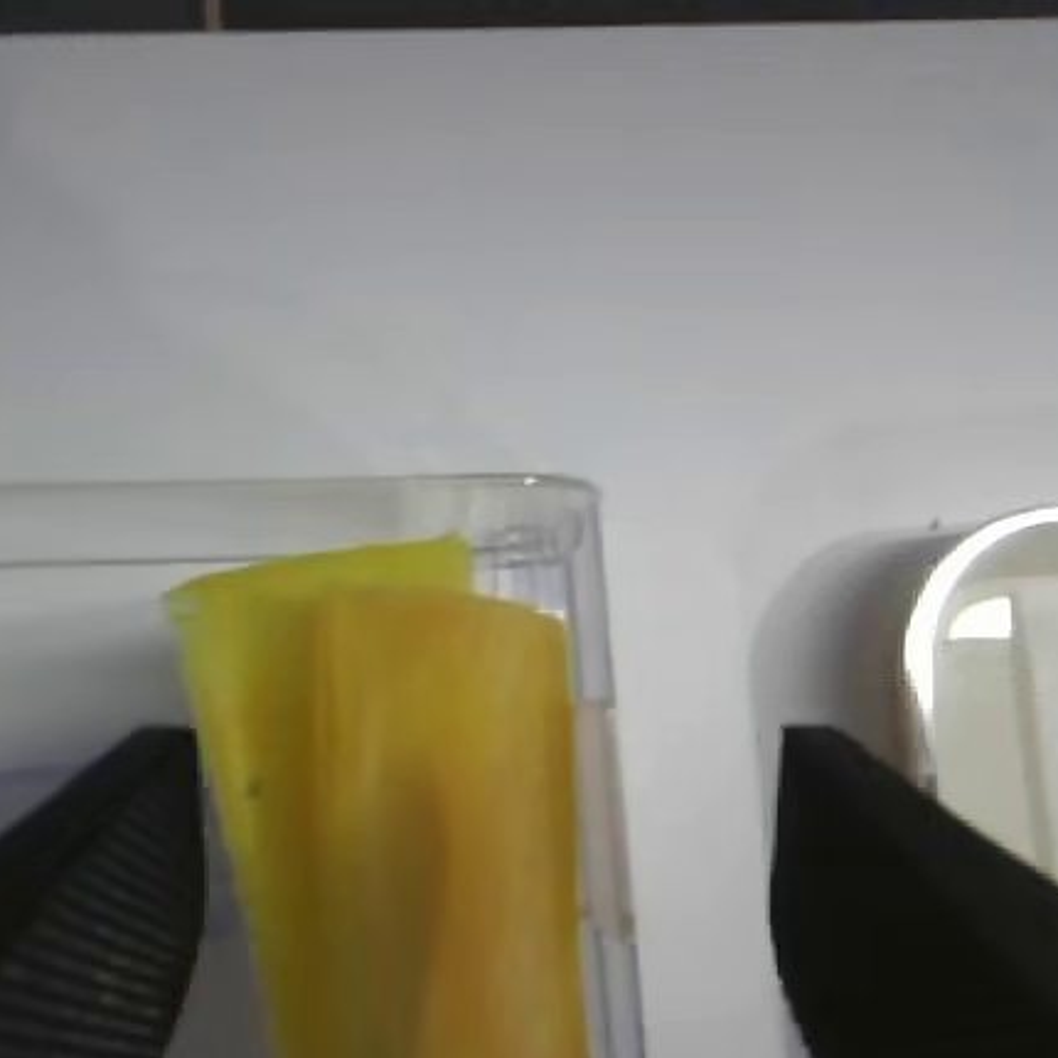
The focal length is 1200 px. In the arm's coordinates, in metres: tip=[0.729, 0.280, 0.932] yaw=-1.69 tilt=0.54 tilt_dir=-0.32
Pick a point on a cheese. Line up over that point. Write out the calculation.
Cheese: at (402, 835)
Going straight down, the gripper lands at: (456, 788)
Offset right in the image ≈ -0.007 m
Offset up in the image ≈ -0.006 m
Image right, in the arm's axes = (cos(yaw), sin(yaw)) = (cos(-1.69), sin(-1.69)) = (-0.119, -0.993)
Image up, in the arm's axes = (-sin(yaw), cos(yaw)) = (0.993, -0.119)
Move = offset right × image right + offset up × image up = -0.007 × (-0.119, -0.993) + (-0.006) × (0.993, -0.119) = (-0.005, 0.008) m
New position = tip + move = (0.729, 0.280) + (-0.005, 0.008) = (0.724, 0.288) m
Distance to move = √((-0.005)² + 0.008²) = 0.009 m
Already lined up (within 0.02 m)? 0.009 < 0.02, so yes
